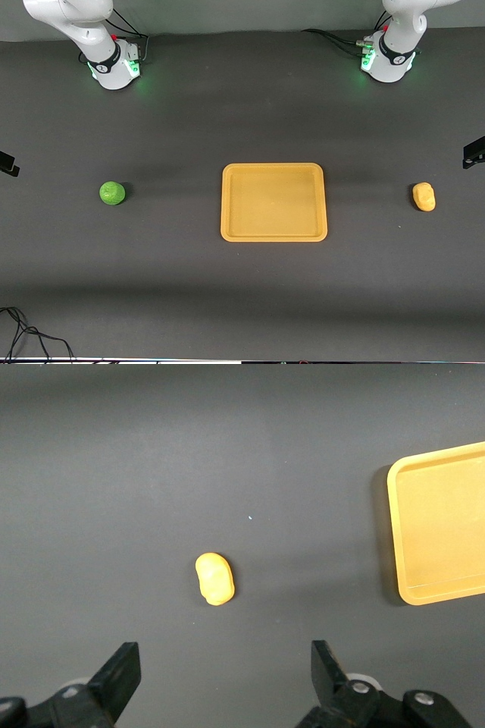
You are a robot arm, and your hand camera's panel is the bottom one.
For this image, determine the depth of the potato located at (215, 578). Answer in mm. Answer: It's 494 mm away.
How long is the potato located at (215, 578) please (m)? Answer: Roughly 0.093 m at its longest.
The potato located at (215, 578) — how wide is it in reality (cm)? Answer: Maybe 5.9 cm.
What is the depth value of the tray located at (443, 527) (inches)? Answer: Close to 20.4 in.
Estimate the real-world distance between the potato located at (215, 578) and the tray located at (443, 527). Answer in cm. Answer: Around 41.4 cm, point to point.
